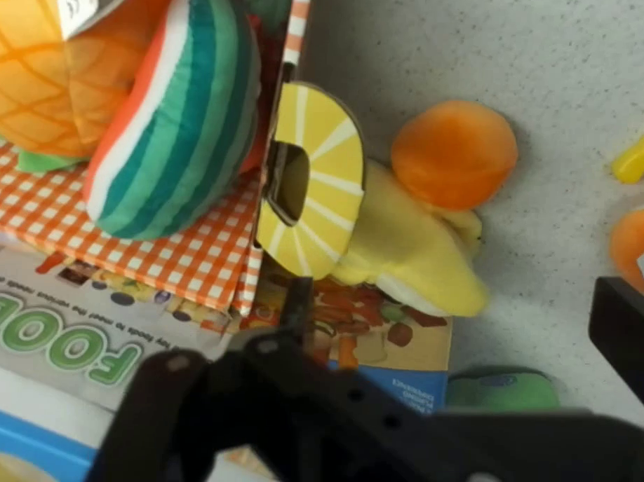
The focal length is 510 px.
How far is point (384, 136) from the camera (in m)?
0.283
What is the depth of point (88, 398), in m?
0.208
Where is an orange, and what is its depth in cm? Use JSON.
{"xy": [454, 153], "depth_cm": 24.0}
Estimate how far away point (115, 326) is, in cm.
23.7
